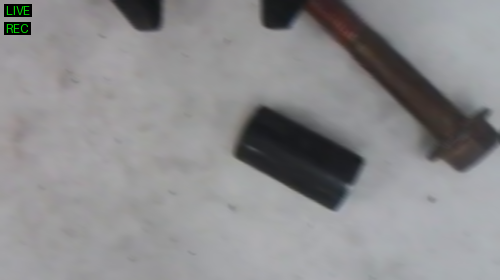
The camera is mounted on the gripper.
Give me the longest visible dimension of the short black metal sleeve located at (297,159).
0.033 m
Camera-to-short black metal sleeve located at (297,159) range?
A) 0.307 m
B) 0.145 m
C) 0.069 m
B) 0.145 m
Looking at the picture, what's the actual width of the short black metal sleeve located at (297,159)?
0.017 m
